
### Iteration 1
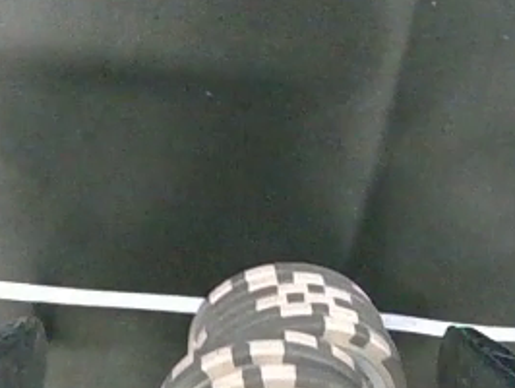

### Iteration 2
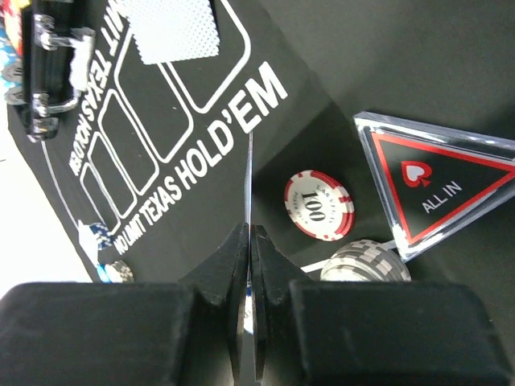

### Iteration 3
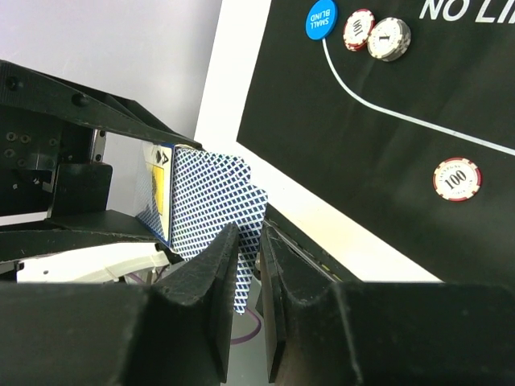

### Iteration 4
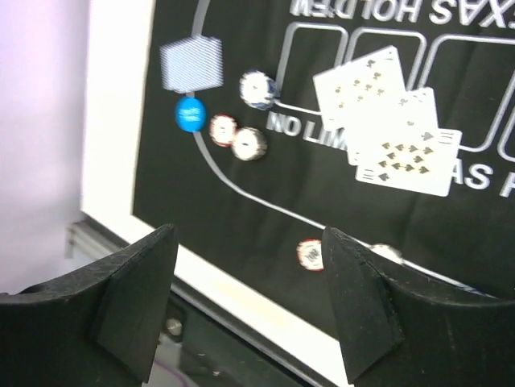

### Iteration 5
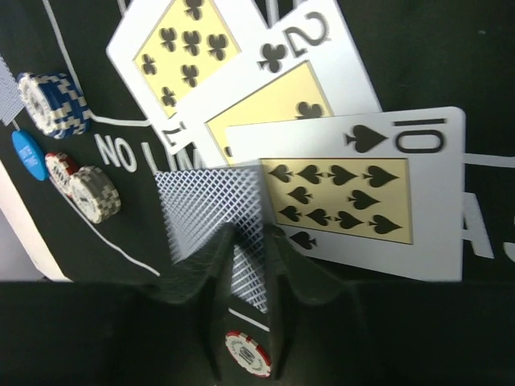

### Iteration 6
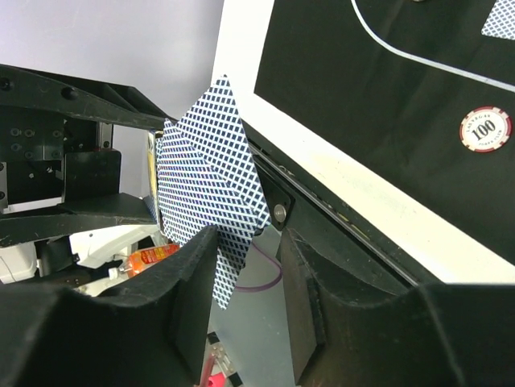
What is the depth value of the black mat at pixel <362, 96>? 382 mm
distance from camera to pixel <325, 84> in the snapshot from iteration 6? 430 mm
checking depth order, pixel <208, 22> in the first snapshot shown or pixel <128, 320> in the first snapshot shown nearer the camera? pixel <208, 22> in the first snapshot shown
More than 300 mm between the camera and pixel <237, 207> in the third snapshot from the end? yes
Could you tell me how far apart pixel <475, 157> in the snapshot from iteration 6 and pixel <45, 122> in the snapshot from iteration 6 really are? 355 mm
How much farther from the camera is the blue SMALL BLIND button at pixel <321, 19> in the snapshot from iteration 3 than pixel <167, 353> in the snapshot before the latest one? 352 mm
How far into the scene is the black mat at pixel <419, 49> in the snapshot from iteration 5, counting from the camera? 83 mm
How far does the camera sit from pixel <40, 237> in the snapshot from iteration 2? 815 mm
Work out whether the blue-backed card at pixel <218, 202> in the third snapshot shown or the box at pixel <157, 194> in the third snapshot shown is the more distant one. the box
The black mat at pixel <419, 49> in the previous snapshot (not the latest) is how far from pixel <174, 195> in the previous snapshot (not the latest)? 138 mm
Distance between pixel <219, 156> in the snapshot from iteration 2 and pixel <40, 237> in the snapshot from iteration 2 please 810 mm
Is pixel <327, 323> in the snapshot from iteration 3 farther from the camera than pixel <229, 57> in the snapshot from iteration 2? no
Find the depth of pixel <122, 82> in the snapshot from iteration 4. 559 mm
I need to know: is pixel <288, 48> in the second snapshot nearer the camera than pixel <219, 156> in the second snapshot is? yes
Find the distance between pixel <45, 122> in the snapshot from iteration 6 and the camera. 215 mm
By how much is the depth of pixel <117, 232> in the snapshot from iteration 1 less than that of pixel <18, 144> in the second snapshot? 517 mm
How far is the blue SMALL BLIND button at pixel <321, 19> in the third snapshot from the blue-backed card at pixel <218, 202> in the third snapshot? 357 mm
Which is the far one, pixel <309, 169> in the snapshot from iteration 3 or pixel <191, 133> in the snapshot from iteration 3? pixel <191, 133> in the snapshot from iteration 3
